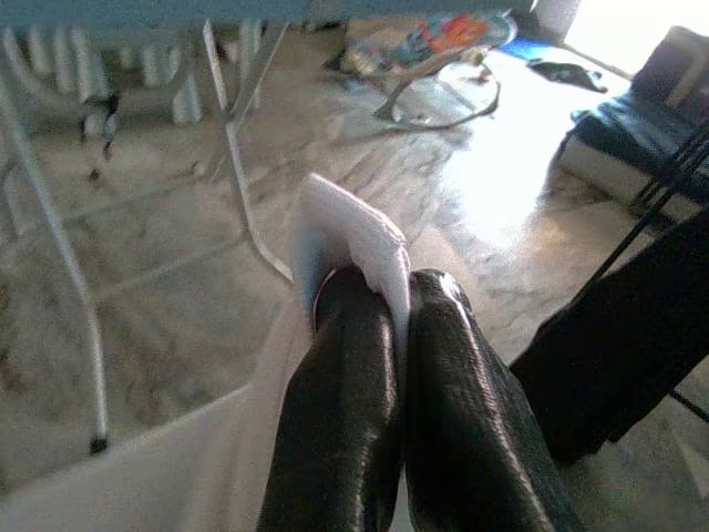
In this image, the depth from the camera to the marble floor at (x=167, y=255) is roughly 99.1 centimeters.
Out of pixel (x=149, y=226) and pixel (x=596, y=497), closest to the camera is pixel (x=596, y=497).
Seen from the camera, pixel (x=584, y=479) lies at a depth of 87.2 centimeters.
